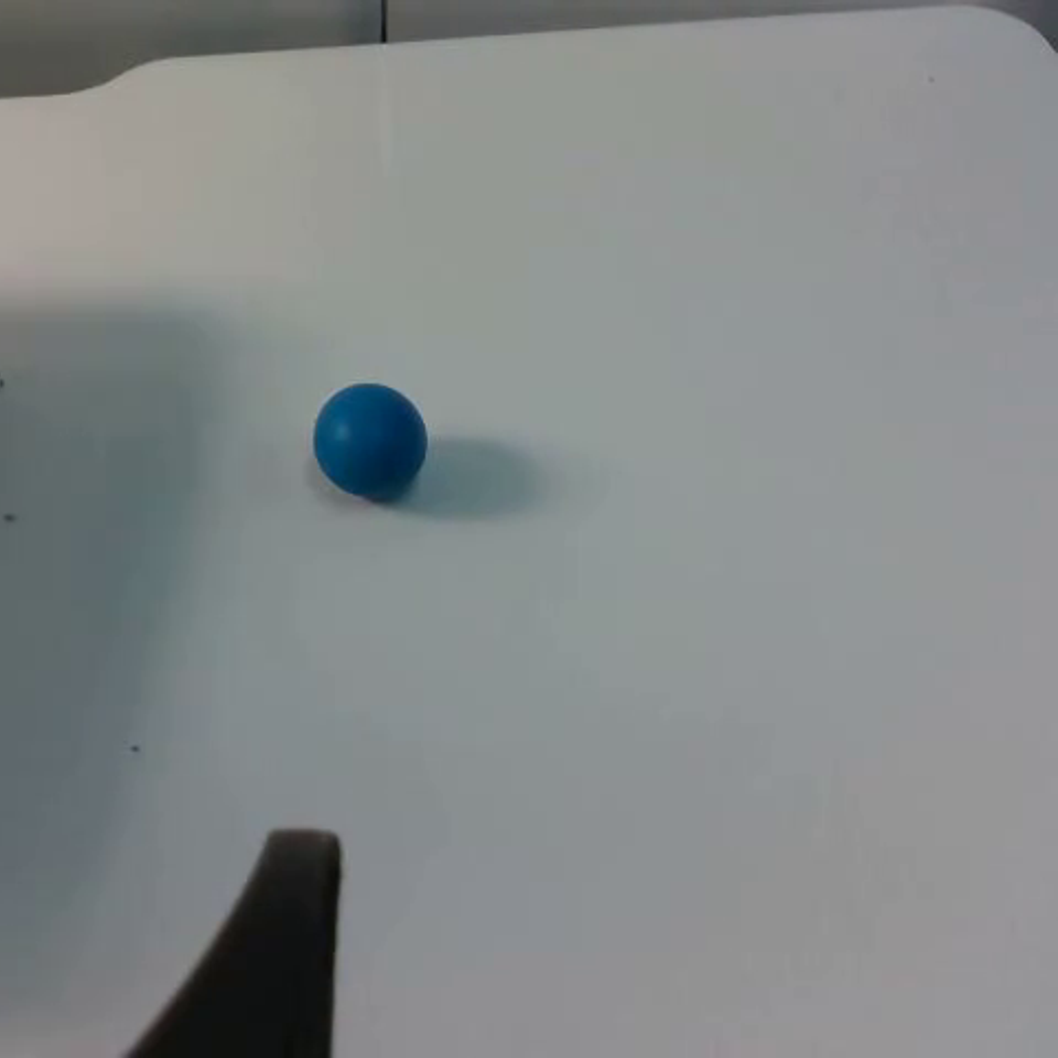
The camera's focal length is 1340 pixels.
From the camera, how far is the ball near (373, 437) in cm? Roughly is fine.
~50 centimetres
Across, is the ball near (373, 437) bigger than 7.1 centimetres? Return a boolean.
false
